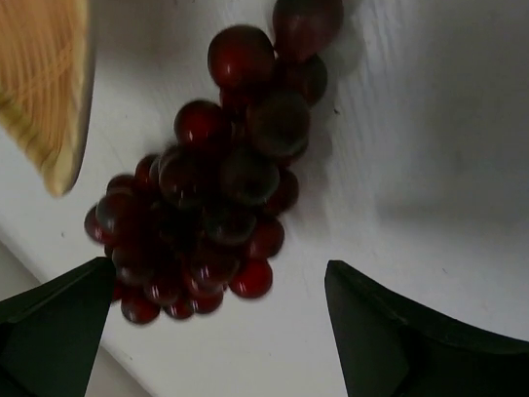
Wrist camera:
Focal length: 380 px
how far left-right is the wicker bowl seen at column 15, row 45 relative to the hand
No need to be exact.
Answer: It's 8 cm left.
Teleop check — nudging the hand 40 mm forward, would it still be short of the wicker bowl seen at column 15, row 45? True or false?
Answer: True.
